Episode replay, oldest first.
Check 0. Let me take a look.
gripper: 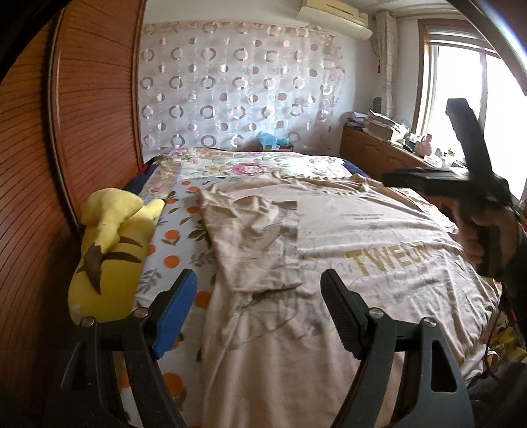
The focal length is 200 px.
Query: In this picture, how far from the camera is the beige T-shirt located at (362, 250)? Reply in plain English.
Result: Looks like 10.1 in.
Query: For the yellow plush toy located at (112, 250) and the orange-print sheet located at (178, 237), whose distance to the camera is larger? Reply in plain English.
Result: The more distant is the yellow plush toy.
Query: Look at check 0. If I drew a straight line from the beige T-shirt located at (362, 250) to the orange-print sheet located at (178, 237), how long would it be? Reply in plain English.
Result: approx 9.9 in
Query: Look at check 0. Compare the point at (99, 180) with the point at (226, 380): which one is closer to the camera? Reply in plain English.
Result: It looks like the point at (226, 380) is nearer.
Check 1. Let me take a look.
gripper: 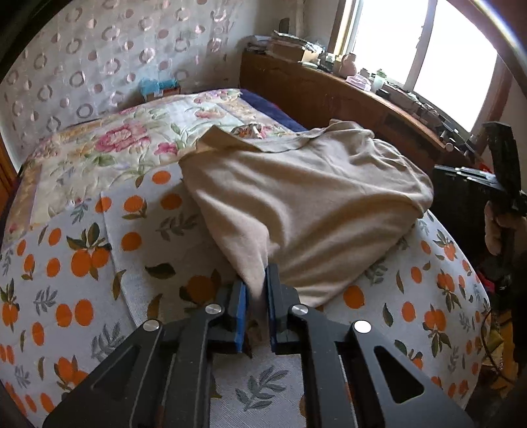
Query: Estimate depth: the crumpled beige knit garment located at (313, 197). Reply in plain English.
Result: Roughly 5.8 in.
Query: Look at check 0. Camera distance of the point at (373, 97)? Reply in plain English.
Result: 72.2 in, roughly.
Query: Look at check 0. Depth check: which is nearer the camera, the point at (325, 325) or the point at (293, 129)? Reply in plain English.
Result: That would be the point at (325, 325).
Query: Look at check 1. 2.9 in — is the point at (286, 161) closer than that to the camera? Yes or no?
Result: No
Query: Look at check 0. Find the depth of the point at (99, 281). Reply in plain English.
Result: About 10.1 in.
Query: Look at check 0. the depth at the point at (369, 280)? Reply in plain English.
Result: It's 8.3 in away.
